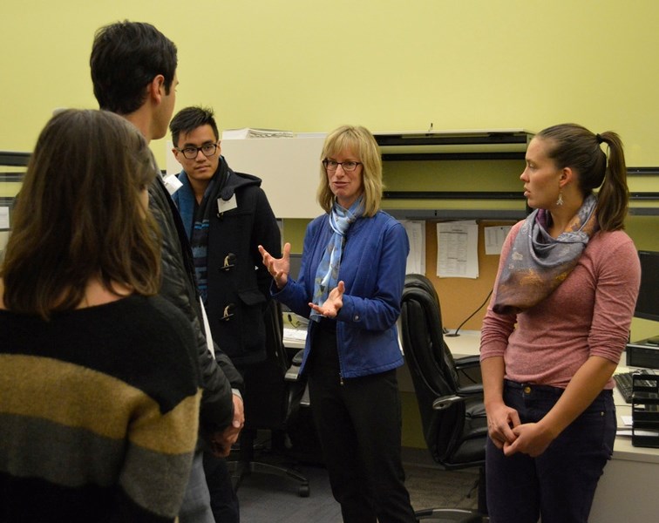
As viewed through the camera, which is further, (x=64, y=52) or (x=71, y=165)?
(x=64, y=52)

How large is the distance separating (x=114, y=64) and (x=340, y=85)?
2601mm

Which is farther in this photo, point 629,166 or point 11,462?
point 629,166

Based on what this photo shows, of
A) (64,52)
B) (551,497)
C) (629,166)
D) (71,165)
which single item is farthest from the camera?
(64,52)

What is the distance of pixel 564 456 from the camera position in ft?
5.96

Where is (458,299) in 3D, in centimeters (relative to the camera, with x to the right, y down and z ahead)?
(62, 18, 393)

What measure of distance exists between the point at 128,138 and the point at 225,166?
6.04 ft

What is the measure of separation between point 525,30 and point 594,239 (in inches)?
84.6

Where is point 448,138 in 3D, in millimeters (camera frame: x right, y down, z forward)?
(529, -548, 3623)

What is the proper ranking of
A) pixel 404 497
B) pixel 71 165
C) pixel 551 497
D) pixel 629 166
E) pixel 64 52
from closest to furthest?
pixel 71 165 < pixel 551 497 < pixel 404 497 < pixel 629 166 < pixel 64 52

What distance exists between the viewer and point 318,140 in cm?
375

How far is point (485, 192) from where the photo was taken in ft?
12.5

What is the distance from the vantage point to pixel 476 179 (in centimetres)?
385

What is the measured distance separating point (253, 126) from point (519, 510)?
9.45ft

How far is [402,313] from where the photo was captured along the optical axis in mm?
2705

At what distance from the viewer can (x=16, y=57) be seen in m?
4.86

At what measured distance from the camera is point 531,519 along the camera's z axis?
188 cm

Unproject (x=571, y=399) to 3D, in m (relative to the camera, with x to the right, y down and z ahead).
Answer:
(0.52, 0.30, 1.77)

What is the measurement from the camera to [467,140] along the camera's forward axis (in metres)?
3.59

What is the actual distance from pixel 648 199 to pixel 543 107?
0.62 m

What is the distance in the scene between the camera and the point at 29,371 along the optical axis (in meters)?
1.04

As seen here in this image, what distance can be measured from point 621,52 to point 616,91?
6.7 inches

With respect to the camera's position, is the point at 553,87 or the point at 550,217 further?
the point at 553,87
